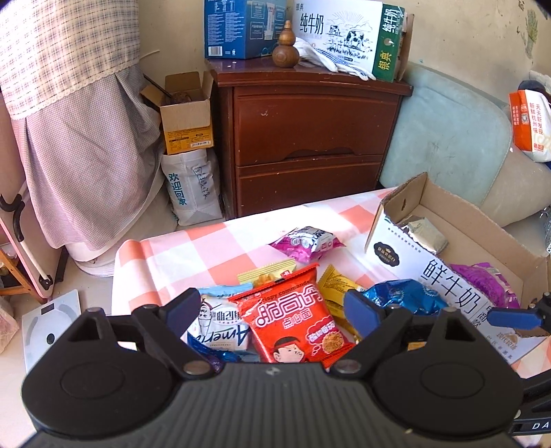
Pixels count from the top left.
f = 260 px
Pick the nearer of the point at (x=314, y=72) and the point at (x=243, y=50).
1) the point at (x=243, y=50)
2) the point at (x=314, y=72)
2
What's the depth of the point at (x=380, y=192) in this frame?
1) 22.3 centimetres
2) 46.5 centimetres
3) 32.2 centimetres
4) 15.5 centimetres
2
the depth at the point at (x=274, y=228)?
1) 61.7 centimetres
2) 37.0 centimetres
2
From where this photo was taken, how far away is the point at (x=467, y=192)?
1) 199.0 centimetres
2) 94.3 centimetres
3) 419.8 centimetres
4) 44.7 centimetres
4
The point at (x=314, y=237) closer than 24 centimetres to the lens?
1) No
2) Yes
1
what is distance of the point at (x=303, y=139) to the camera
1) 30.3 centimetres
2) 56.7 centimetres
2
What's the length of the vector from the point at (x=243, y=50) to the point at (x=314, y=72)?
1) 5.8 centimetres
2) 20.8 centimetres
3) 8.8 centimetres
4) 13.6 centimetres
2
